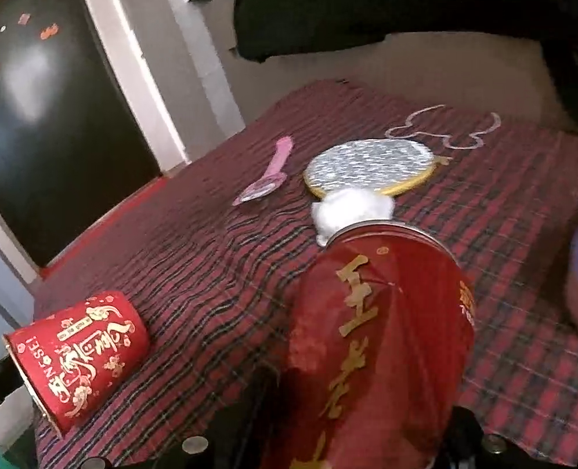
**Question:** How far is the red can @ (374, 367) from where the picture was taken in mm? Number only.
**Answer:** 77

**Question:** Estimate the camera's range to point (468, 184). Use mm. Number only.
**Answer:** 243

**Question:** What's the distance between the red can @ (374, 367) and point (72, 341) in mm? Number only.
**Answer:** 163

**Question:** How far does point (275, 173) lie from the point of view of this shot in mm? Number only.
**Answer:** 316

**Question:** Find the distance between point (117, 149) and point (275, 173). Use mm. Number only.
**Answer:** 2070

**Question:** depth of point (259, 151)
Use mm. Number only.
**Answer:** 430

